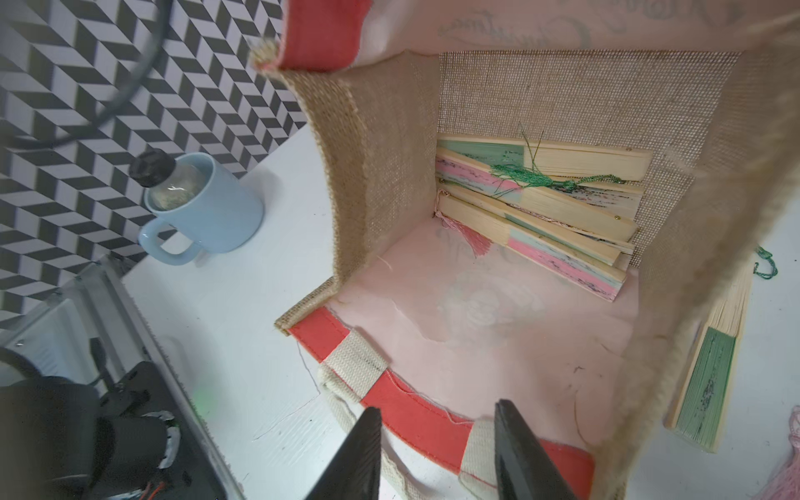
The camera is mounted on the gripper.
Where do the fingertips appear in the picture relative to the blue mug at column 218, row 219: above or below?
below

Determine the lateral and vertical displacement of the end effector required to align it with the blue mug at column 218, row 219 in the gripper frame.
left by 25.6 cm, then down by 4.2 cm

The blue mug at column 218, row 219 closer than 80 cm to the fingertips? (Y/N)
Y

